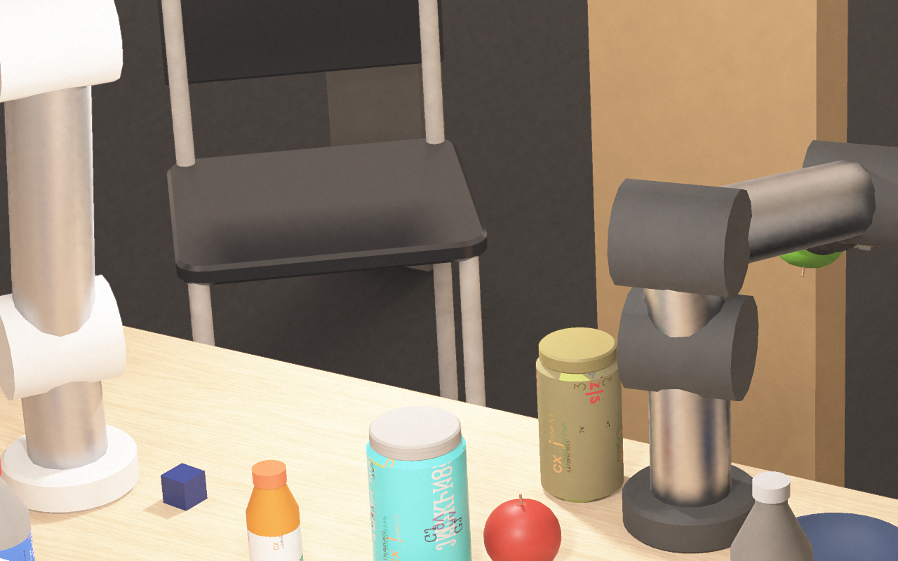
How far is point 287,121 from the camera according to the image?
5.848 metres

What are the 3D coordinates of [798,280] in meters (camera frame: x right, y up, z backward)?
(0.439, 0.000, -3.681)

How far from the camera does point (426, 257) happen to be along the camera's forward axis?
409.2 cm

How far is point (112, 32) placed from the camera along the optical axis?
2.507 m

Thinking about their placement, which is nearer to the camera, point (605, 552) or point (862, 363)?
point (605, 552)

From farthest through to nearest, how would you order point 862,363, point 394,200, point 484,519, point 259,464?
1. point 862,363
2. point 394,200
3. point 484,519
4. point 259,464

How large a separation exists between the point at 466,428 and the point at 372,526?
32.1 cm

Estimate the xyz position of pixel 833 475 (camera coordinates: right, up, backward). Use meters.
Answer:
(0.504, -0.255, -3.835)

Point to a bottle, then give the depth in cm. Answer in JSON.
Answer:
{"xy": [273, 515], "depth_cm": 252.3}

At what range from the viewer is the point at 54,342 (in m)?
2.698

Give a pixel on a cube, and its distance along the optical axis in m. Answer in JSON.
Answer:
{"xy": [184, 487], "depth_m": 2.739}

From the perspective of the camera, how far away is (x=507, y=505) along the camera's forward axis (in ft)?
8.522

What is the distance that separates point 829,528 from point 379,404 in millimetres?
530

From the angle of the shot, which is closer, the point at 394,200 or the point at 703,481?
the point at 703,481

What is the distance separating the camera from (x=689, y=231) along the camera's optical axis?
2.497 m

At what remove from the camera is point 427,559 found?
255.5cm

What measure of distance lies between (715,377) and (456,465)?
0.241 meters

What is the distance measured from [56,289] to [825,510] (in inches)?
28.86

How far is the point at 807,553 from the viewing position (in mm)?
2326
